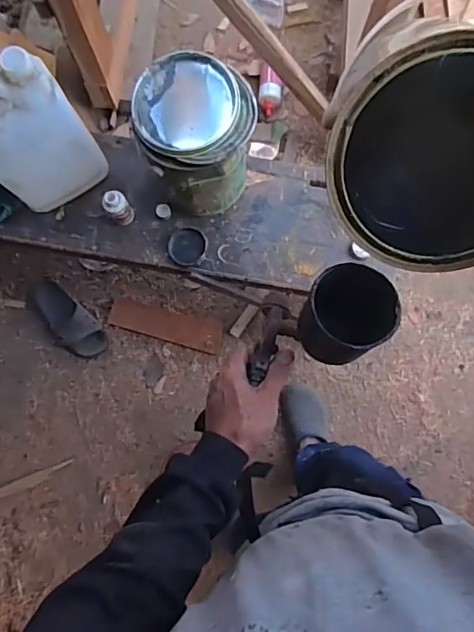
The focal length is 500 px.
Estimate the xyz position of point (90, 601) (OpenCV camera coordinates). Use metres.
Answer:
(-0.117, 0.230, 0.408)

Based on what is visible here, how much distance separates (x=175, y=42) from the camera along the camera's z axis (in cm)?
166.0

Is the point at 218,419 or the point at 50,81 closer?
the point at 218,419

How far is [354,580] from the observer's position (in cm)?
32.9

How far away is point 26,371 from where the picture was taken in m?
1.521

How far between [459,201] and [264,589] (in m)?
0.431

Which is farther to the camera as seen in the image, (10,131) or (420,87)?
(10,131)

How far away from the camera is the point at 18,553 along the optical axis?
1.472 metres

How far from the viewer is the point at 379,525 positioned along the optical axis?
469 millimetres

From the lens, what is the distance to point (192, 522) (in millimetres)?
443

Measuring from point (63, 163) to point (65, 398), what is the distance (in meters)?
0.787

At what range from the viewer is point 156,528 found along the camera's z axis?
429 mm

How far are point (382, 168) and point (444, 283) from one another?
1.037 m

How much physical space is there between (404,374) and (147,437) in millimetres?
771

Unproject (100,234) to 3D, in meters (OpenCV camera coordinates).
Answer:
(-0.278, -0.166, 1.040)

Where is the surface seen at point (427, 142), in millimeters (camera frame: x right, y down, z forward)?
(206, -186, 536)

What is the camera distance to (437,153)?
0.536 meters

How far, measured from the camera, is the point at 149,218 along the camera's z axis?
1.036 metres

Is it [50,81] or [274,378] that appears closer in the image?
[274,378]

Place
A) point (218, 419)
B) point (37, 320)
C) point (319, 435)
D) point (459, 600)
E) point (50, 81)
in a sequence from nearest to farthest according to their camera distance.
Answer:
point (459, 600), point (218, 419), point (50, 81), point (319, 435), point (37, 320)

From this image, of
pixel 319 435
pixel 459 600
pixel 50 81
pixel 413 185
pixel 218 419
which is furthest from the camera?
pixel 319 435

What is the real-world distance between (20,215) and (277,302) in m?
0.707

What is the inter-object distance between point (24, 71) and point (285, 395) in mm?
1031
